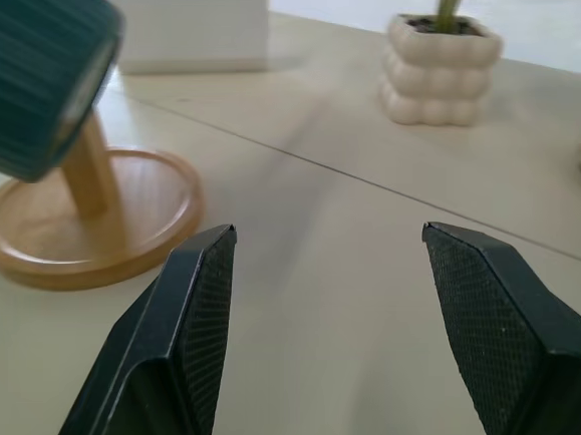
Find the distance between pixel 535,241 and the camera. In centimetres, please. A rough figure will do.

24 cm

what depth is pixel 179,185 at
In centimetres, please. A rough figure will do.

26 cm

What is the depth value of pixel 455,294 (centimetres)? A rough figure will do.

8 cm

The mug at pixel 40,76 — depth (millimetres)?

120 mm

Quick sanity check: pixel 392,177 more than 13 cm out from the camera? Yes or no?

yes

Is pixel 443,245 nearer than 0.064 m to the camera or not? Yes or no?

no

